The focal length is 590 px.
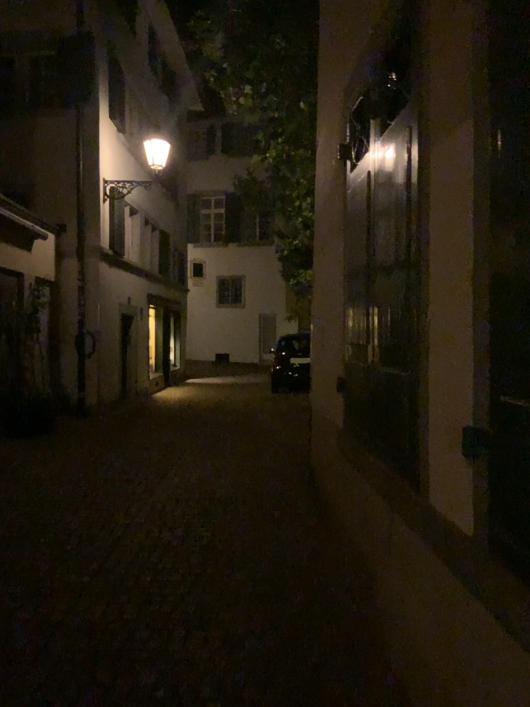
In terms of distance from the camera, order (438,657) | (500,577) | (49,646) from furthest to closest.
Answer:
(49,646) → (438,657) → (500,577)

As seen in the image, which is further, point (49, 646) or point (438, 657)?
point (49, 646)

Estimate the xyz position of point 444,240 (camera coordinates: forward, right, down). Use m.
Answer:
(2.10, 0.64, -0.38)

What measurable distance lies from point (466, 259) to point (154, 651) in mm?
2307

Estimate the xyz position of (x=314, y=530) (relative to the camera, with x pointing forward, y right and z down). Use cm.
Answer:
(450, 39, 140)

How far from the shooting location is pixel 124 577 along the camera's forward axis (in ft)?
12.2

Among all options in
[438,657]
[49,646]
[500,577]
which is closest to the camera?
[500,577]

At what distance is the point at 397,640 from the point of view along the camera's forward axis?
2.55m

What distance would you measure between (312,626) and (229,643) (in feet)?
1.45

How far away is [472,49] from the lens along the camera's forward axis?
71.8 inches

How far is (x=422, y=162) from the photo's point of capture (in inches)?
91.2

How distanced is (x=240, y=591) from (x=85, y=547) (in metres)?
1.32

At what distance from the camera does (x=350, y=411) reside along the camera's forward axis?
139 inches

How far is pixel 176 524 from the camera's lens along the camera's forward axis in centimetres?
470

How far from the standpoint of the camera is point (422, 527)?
89.8 inches

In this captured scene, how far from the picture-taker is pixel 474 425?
5.93 ft

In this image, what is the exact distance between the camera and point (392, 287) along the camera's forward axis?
2.72 m

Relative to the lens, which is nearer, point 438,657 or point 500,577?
point 500,577

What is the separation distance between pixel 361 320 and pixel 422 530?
4.41 ft

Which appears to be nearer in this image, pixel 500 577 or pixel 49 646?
pixel 500 577

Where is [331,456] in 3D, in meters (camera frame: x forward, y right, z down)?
(4.47, 0.51, 0.83)

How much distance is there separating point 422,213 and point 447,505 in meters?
1.10

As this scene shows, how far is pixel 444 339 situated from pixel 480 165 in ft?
2.09
